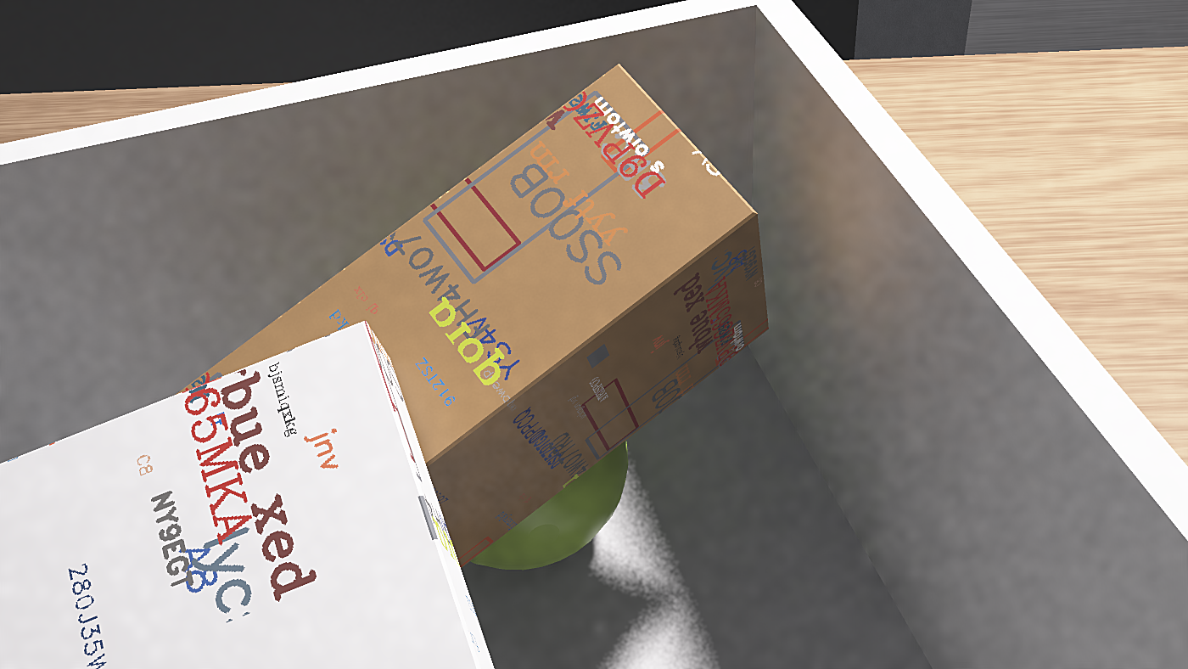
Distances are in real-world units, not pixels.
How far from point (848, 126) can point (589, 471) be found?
14.5 centimetres

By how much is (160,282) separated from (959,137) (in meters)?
0.417

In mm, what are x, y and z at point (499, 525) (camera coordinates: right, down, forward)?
(-30, 61, 427)

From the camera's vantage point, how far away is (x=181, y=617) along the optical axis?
312mm

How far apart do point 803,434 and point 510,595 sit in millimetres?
136

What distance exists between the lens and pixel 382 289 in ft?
1.216

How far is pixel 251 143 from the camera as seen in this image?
1.472ft

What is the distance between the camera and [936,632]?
1.476ft

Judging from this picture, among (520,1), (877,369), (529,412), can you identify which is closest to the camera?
(529,412)

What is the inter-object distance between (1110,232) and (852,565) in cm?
24.1

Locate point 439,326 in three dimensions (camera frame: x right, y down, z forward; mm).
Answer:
(-42, -2, 364)

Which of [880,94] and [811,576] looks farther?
[880,94]

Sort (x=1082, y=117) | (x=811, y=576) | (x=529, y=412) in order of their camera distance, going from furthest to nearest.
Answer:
(x=1082, y=117) > (x=811, y=576) > (x=529, y=412)

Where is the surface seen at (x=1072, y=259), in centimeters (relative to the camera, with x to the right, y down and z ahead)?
(22.2, -3.5, 61.8)

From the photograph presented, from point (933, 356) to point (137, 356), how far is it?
28.6 centimetres

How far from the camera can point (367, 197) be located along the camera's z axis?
47.6 cm

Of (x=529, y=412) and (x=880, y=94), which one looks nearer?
(x=529, y=412)

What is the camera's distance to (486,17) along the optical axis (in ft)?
7.037

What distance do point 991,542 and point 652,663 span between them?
13.7 centimetres

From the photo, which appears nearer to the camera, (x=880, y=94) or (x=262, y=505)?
(x=262, y=505)

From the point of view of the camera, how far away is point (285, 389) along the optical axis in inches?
13.17

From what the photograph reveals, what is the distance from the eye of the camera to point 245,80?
2051 millimetres

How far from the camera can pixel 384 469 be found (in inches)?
12.67
